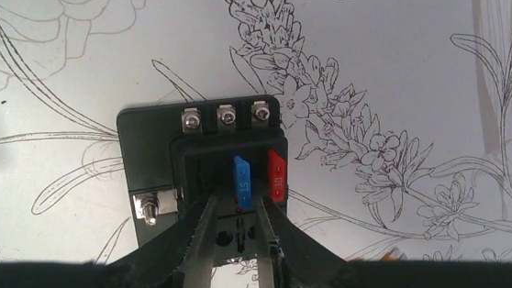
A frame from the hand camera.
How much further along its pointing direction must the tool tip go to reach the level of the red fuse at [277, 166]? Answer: 10 millimetres
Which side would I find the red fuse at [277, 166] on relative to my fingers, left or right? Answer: right
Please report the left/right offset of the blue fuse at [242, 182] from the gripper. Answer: 6 millimetres to the right
